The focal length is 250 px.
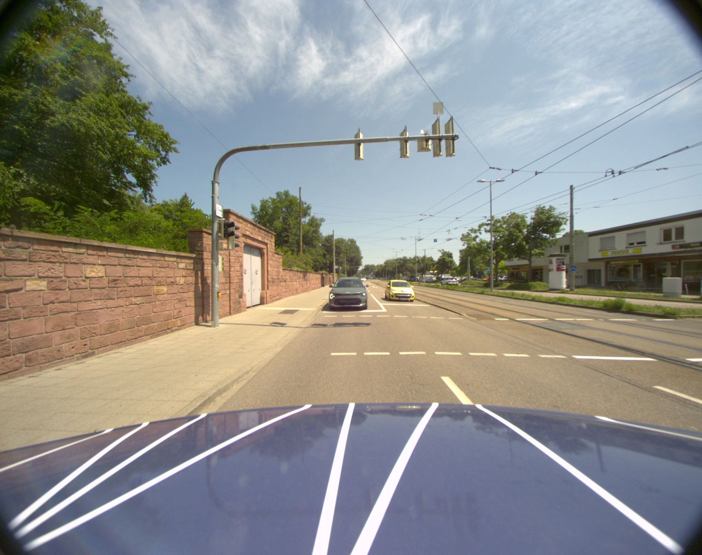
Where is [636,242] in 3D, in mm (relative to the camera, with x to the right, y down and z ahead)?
(29327, -3872, 25428)

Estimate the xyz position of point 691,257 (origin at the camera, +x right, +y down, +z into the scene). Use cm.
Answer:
(3113, -207, 2264)

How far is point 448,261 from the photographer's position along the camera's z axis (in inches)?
2476

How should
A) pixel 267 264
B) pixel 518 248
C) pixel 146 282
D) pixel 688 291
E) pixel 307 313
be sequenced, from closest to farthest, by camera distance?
1. pixel 146 282
2. pixel 307 313
3. pixel 267 264
4. pixel 688 291
5. pixel 518 248

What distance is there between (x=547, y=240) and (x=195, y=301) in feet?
132

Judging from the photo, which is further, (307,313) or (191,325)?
(307,313)

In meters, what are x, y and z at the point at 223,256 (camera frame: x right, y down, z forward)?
(-4.56, -0.83, 8.68)

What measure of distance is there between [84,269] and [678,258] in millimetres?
40698

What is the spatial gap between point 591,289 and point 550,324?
92.6ft

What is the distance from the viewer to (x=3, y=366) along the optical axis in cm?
339

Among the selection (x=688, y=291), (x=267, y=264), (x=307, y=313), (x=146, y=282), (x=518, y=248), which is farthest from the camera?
(x=518, y=248)

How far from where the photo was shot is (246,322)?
8747 millimetres

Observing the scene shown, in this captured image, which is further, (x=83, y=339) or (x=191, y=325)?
(x=191, y=325)

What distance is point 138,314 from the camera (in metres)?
5.43

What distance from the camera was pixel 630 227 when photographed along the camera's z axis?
25.9 meters

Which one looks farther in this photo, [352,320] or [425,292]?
[425,292]

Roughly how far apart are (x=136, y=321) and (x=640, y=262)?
4185 centimetres

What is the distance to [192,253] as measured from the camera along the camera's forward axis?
7.56 meters

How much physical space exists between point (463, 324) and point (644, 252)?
30161 millimetres

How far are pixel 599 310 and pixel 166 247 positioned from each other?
718 inches

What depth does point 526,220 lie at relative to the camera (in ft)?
107

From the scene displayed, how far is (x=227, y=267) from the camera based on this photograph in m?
9.03

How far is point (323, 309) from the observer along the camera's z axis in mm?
12653
